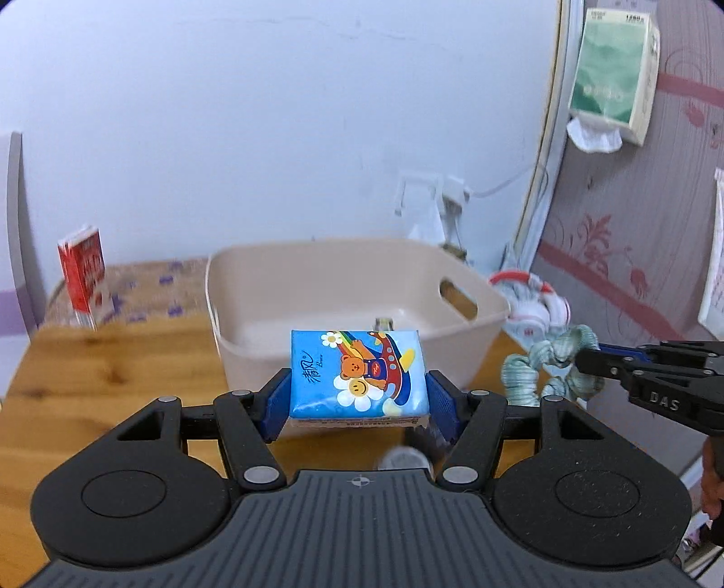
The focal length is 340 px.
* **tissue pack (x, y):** x=359, y=373
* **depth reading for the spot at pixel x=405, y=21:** 0.48 meters.
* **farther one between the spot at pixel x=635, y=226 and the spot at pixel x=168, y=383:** The spot at pixel x=635, y=226.
